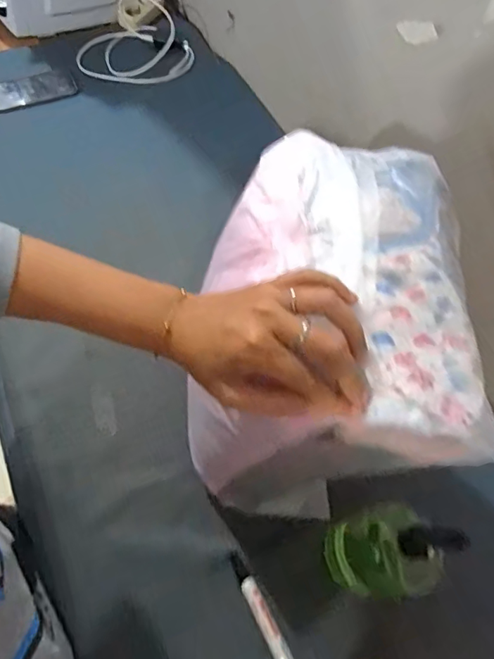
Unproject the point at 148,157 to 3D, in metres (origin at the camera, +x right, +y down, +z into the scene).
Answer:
(-0.211, -0.369, 1.019)

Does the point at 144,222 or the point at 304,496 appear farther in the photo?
the point at 144,222

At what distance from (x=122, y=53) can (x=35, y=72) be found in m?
0.189

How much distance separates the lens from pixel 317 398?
0.339 m

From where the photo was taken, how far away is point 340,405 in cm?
34.1

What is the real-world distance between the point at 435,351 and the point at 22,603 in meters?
0.301

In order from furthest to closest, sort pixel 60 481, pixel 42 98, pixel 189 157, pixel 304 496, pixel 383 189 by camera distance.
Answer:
pixel 189 157, pixel 42 98, pixel 304 496, pixel 60 481, pixel 383 189

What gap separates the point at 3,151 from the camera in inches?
35.27

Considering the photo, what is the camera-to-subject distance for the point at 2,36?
3.187 ft

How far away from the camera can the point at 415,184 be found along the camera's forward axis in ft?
1.338

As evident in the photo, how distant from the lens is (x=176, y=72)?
96.1 centimetres

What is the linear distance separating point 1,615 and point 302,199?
1.086ft

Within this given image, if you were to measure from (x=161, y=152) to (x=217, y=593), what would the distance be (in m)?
0.779

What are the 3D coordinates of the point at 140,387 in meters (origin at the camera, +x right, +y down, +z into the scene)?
(-0.141, 0.070, 0.673)

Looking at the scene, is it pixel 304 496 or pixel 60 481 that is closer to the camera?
pixel 60 481

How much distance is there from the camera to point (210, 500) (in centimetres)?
64.5

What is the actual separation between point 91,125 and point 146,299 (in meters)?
0.749

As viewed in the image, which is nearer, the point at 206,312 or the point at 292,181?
the point at 206,312

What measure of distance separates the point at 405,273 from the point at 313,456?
316 millimetres

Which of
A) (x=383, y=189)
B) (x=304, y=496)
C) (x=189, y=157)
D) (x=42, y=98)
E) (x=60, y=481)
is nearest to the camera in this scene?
(x=383, y=189)

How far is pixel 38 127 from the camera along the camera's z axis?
2.954 feet

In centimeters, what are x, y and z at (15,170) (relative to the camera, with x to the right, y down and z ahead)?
(-46.7, -31.8, 92.7)

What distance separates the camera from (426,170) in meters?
0.422
